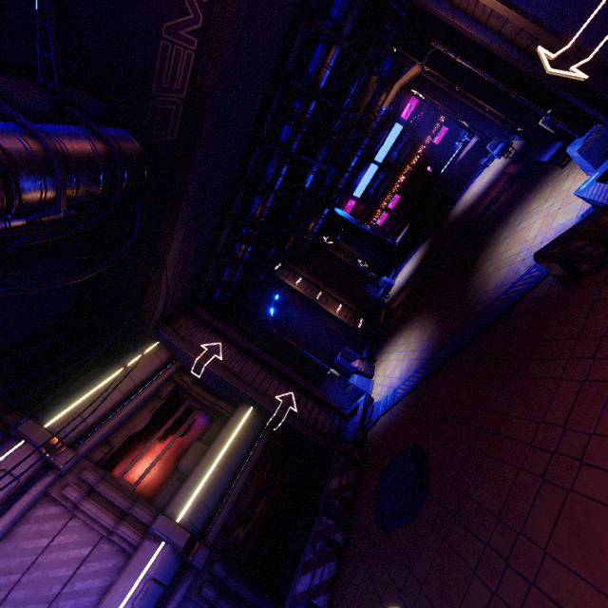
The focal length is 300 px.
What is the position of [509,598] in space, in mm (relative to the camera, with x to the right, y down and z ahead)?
(2801, 4018, 4141)

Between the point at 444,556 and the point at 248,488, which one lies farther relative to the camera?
the point at 248,488

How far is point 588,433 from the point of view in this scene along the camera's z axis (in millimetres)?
4520

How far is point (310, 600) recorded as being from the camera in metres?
7.51

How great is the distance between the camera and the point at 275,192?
11906mm

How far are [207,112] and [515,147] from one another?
18093 mm

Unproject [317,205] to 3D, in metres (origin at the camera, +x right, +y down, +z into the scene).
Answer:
(0.96, -6.87, 21.23)

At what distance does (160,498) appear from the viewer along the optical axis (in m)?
9.60

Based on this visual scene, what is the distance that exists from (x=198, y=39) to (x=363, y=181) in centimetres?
3641

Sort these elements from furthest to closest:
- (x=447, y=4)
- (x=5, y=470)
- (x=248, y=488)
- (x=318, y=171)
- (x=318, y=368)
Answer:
(x=318, y=368) > (x=318, y=171) > (x=248, y=488) > (x=5, y=470) > (x=447, y=4)

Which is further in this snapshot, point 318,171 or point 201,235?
point 318,171

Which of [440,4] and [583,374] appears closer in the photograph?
[583,374]

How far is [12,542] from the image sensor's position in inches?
308

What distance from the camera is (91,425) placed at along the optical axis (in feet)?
31.7

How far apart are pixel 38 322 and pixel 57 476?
5958 millimetres

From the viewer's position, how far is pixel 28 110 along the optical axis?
6.94 metres

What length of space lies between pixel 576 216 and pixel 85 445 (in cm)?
1536

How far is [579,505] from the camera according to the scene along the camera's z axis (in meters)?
4.07

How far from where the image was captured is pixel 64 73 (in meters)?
8.75

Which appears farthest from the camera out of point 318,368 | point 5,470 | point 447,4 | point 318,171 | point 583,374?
point 318,368

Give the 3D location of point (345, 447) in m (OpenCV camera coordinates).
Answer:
(1.49, 5.20, 10.98)

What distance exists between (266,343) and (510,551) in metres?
12.0

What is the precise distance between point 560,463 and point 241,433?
31.0 feet
